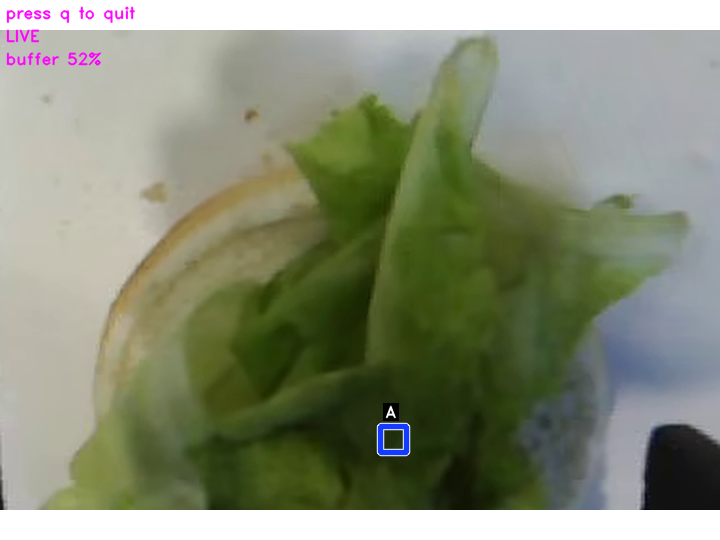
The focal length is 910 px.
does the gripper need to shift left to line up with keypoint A no
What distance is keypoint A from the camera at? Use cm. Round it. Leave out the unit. 13
